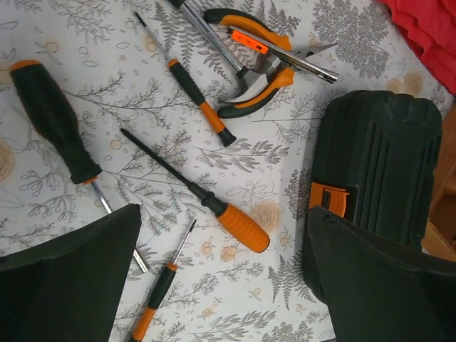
Which side of the black handle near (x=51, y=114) would you tap to send it away from the middle of the picture, left or right? -> right
Exchanging the black handle with the orange grip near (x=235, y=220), does the black handle travel toward the image's left or right side? -> right
Turn the image upside down: which of the orange grip or the black handle would now appear lower? -> the black handle
